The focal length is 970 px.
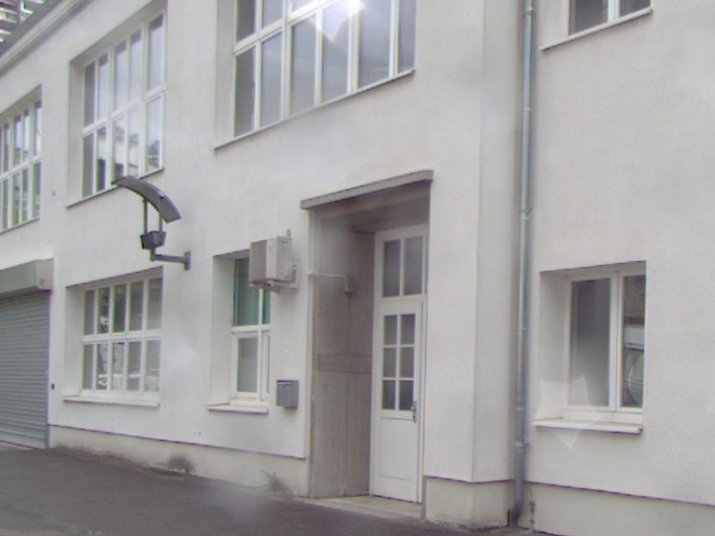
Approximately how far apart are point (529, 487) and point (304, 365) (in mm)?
3632

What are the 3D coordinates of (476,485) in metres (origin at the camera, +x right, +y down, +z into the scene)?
(1.18, 2.07, 9.40)

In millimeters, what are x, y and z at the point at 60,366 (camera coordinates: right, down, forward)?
(-5835, 1905, 19643)

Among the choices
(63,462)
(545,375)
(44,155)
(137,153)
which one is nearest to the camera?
(545,375)

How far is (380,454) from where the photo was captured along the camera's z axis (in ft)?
39.2

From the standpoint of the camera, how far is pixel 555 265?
382 inches

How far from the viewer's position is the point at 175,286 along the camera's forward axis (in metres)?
15.3

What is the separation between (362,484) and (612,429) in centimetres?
432

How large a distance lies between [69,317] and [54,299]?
50cm

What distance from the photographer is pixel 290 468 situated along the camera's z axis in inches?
477

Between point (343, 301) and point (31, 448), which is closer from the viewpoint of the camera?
point (343, 301)

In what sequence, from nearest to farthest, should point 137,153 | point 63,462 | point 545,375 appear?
point 545,375 < point 63,462 < point 137,153

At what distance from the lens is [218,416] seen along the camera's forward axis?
1376cm

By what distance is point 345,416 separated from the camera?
39.8 ft

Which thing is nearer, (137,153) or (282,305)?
(282,305)

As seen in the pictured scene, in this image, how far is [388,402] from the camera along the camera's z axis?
11906 mm

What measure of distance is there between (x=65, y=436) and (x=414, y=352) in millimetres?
10181

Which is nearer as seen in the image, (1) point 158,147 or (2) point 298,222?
(2) point 298,222

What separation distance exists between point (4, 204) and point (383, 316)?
14.8 m

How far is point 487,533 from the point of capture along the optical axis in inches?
360

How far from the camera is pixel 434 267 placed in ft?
32.7

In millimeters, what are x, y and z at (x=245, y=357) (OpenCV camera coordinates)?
(-1659, 1303, 14567)

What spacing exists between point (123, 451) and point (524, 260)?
9.57m
